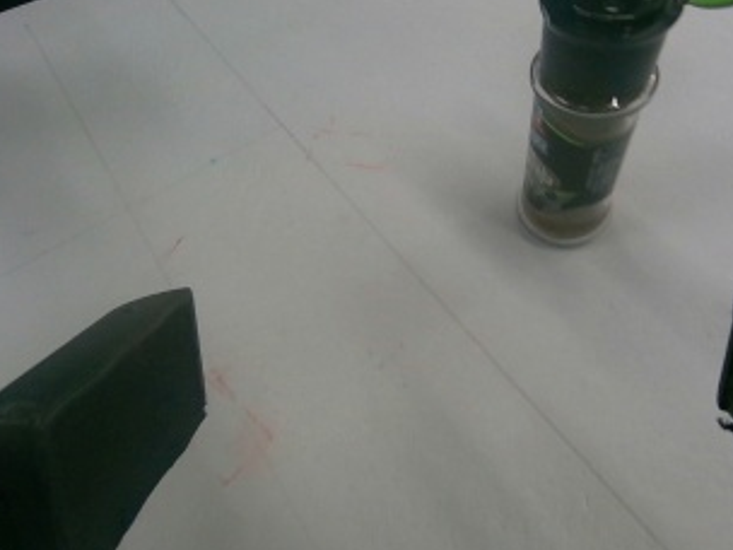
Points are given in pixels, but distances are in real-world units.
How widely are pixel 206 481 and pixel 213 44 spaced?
0.275 meters

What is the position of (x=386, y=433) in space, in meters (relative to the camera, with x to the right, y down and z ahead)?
(0.008, 0.059, 0.195)

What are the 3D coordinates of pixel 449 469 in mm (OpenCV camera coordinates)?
(30, 69, 184)

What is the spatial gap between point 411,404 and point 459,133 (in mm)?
147

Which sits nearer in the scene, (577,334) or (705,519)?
(705,519)

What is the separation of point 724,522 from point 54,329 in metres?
0.275

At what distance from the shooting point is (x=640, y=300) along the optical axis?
20.5 centimetres

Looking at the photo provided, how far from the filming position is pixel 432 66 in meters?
0.305

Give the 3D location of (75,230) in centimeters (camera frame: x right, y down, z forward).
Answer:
(-14.7, -2.3, 27.8)

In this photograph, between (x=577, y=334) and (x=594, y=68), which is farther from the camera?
(x=577, y=334)

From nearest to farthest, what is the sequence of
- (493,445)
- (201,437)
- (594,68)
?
(594,68)
(493,445)
(201,437)

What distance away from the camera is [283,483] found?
19.2 cm

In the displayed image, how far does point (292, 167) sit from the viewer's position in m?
0.278

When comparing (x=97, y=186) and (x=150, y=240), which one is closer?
(x=150, y=240)

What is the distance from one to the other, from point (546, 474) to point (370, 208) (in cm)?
14.1

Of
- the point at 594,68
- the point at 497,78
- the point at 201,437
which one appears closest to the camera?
the point at 594,68

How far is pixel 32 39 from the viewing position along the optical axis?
38.3 centimetres

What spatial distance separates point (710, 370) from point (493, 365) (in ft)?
0.265

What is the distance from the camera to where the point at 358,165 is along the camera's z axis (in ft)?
0.891

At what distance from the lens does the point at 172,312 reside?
0.082 meters

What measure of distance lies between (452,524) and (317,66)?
26.4cm

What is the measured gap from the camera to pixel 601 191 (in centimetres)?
19.7

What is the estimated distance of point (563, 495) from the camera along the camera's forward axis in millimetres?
172
